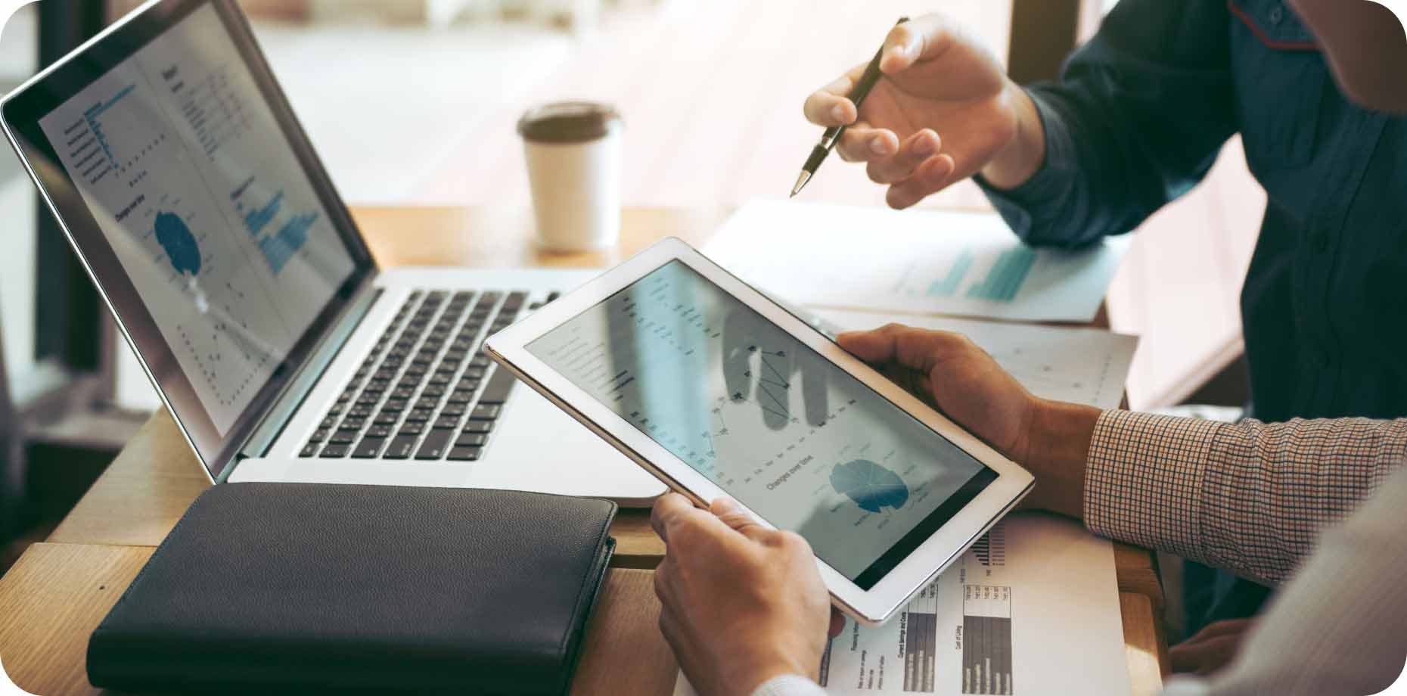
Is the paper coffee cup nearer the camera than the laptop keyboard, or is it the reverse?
laptop keyboard
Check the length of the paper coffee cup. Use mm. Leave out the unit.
94
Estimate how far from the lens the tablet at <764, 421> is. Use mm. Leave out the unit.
780
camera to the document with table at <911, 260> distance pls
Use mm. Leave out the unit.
1036
